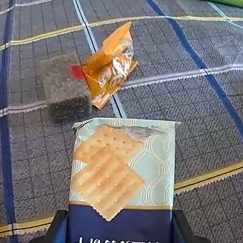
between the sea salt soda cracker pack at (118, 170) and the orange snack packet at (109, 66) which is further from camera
The orange snack packet.
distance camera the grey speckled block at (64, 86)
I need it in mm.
Around 198 mm.
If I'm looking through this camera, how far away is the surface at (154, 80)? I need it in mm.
Around 238 mm.
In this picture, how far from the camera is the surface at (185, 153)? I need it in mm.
Around 193 mm.
